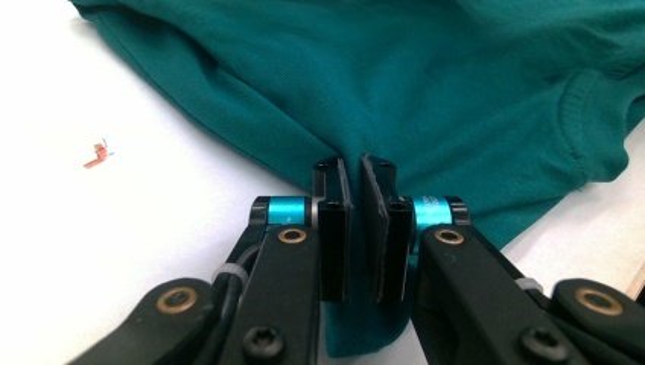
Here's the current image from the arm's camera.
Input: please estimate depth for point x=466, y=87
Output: 5.6 inches
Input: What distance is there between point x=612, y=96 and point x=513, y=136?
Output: 2.6 inches
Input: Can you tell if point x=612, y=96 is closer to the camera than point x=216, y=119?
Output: No
